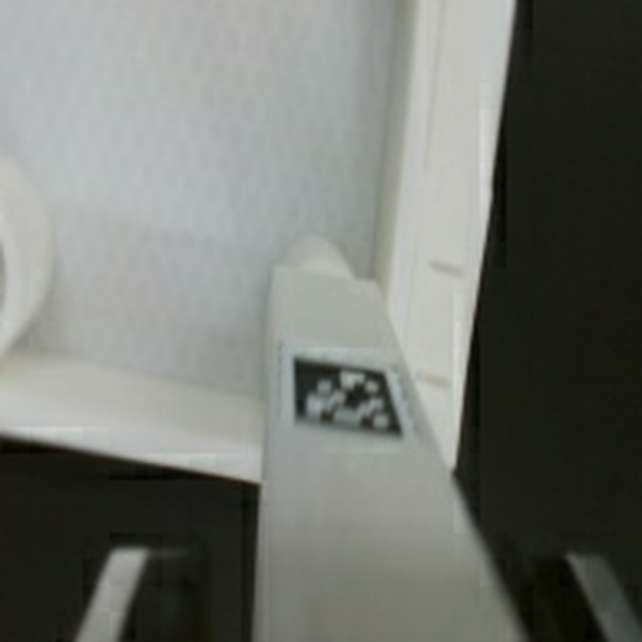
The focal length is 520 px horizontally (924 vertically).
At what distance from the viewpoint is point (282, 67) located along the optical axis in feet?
0.57

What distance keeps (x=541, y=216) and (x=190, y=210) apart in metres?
0.12

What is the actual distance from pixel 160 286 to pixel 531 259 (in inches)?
5.25

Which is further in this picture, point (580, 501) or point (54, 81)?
point (580, 501)

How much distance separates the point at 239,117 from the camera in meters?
0.17

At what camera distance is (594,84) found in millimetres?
186

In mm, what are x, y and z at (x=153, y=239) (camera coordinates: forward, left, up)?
(178, 57, 15)

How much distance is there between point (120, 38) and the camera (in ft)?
0.55

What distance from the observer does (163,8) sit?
0.549ft

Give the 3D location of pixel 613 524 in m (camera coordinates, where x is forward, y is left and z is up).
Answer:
(0.213, -0.119, -0.047)

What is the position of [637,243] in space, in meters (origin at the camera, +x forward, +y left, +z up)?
(0.196, -0.119, 0.016)

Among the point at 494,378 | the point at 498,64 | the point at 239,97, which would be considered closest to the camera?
the point at 498,64

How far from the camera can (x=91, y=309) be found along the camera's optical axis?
0.18m

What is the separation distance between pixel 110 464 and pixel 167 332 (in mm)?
34

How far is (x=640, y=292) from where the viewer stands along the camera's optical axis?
0.653 ft

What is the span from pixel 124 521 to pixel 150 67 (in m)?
0.09

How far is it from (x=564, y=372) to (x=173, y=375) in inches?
5.76

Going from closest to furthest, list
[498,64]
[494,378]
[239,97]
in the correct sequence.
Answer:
1. [498,64]
2. [239,97]
3. [494,378]

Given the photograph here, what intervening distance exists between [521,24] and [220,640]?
0.17 m

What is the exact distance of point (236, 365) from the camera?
0.19 meters

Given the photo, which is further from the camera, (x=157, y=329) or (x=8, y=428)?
(x=157, y=329)

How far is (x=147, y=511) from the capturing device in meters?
0.19
